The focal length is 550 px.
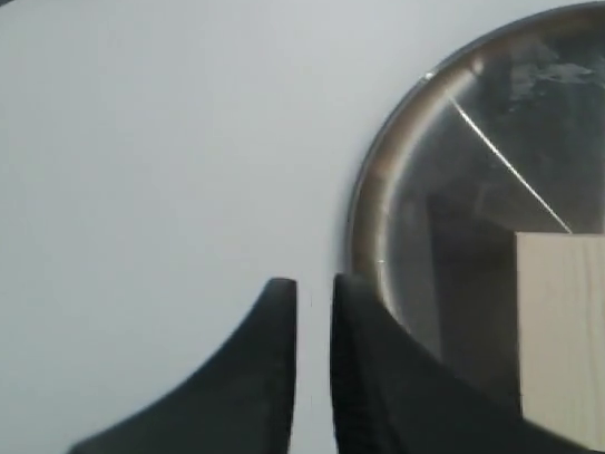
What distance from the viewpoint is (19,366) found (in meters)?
0.42

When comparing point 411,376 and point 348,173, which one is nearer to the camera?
point 411,376

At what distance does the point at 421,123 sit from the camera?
305 millimetres

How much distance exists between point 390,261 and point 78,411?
0.817 ft

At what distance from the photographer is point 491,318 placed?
0.30 m

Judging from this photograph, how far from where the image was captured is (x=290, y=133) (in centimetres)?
34.3

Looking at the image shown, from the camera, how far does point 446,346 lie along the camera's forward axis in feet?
1.01

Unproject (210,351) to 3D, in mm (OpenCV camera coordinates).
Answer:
(-60, 81, 364)

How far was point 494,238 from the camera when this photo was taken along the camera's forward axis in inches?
11.77

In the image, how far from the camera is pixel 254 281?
0.35m

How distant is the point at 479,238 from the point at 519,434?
25.2 centimetres

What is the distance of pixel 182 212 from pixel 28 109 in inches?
6.15

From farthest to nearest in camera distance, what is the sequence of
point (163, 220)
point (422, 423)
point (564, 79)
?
point (163, 220)
point (564, 79)
point (422, 423)

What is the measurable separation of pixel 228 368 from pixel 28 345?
0.39m

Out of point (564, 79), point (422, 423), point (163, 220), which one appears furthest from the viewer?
point (163, 220)

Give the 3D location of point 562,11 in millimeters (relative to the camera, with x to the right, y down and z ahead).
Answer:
(135, -112, 281)

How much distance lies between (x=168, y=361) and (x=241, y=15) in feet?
0.77

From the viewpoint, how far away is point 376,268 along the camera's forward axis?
317 millimetres

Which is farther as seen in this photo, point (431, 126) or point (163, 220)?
point (163, 220)

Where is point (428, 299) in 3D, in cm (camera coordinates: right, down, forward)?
(7.1, 4.1, 31.1)

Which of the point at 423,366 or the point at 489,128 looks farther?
the point at 489,128

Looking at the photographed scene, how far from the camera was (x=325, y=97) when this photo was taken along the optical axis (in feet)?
1.10

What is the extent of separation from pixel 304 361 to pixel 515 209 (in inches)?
6.00
